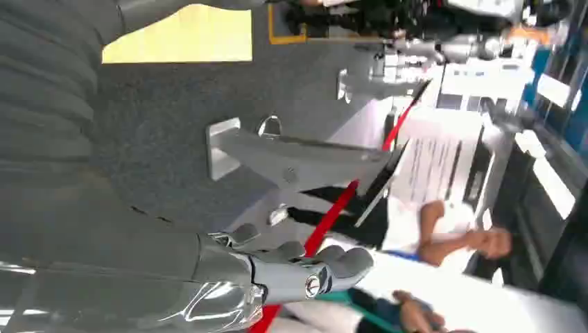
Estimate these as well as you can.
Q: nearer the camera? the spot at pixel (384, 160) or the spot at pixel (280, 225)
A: the spot at pixel (384, 160)
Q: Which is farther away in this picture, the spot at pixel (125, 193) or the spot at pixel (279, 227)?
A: the spot at pixel (279, 227)
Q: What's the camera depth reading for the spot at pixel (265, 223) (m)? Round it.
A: 2.5 m
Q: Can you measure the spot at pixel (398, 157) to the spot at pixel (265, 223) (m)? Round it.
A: 1.5 m
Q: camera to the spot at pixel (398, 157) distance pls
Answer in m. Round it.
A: 1.3 m
